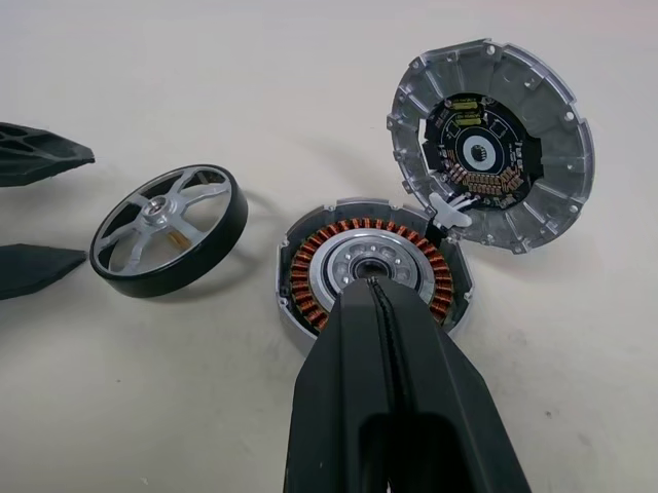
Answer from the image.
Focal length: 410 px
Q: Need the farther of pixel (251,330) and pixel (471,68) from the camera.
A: pixel (251,330)
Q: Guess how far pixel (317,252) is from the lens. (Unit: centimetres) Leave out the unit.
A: 20.2
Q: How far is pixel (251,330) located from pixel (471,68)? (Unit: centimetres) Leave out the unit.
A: 14.9
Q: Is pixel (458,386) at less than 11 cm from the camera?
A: yes
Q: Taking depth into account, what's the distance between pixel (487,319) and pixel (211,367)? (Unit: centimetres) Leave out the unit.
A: 13.6
